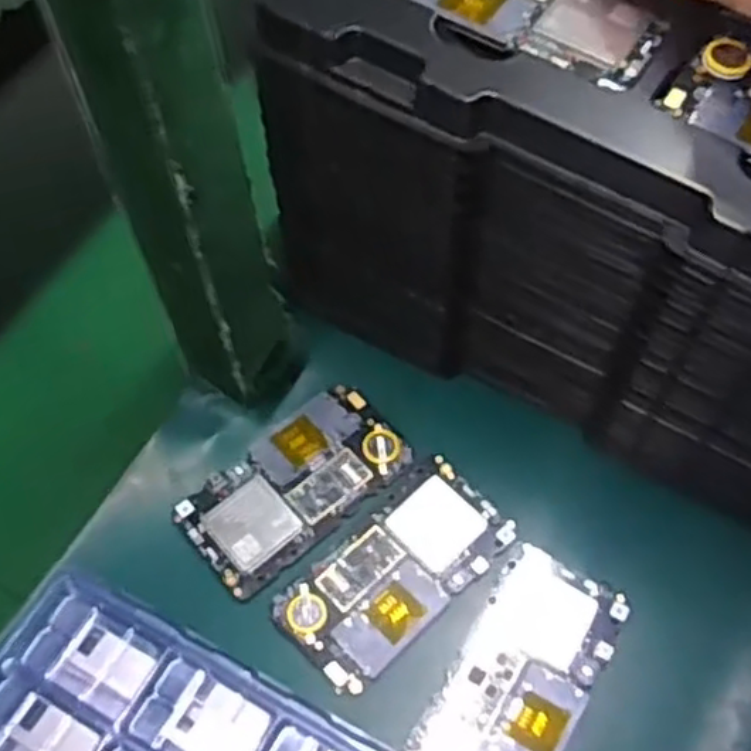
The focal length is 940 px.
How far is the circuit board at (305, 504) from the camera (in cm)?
51.5
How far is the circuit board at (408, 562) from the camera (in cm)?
48.9
